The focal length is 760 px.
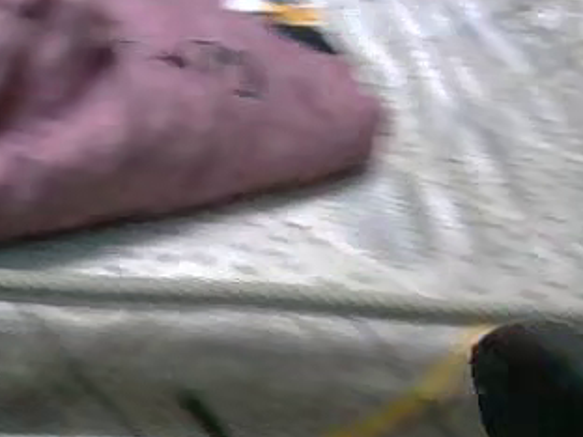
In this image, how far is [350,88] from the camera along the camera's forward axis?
422 mm

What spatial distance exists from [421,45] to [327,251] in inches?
12.84

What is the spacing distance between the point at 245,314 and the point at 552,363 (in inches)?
9.63

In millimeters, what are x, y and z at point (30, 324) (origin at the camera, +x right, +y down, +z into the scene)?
(-108, 44, 303)

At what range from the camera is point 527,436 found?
3.63 inches

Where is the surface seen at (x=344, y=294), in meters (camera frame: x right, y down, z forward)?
(0.023, 0.034, 0.341)

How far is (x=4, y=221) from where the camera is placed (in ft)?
0.985

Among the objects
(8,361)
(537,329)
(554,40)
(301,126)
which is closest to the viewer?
(537,329)

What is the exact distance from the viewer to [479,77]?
0.605 m

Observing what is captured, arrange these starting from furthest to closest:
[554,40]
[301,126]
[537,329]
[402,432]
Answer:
[554,40]
[301,126]
[402,432]
[537,329]

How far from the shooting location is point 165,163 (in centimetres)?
33.9

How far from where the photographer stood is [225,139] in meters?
0.359

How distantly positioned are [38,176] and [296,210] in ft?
0.468

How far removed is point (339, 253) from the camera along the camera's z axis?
0.372 meters

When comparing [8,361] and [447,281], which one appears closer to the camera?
[8,361]

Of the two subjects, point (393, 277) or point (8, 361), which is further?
point (393, 277)

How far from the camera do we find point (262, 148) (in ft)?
1.237

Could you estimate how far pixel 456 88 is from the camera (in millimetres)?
579

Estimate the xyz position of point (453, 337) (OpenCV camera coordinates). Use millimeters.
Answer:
(69, 52, 342)

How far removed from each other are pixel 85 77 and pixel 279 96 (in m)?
0.097

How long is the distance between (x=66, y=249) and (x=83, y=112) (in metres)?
0.059

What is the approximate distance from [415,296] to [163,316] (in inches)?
4.46

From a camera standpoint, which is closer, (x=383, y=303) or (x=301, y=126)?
(x=383, y=303)
